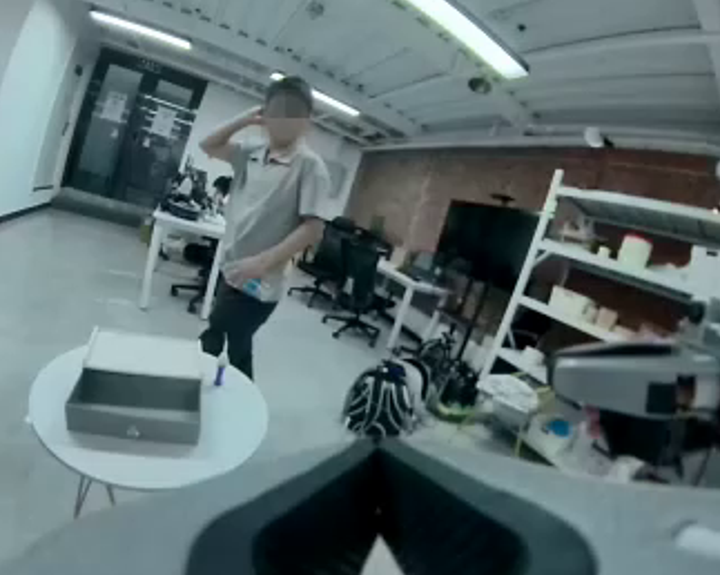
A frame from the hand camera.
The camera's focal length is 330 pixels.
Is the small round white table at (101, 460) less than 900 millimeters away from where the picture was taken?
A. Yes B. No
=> A
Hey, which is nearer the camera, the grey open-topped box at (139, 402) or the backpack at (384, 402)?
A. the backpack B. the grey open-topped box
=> B
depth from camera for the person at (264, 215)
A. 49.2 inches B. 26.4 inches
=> A
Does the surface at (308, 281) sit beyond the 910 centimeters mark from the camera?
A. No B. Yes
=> A
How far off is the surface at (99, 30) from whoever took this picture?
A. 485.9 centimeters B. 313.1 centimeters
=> B
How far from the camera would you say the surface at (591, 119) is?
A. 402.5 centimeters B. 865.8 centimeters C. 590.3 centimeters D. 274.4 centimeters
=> D
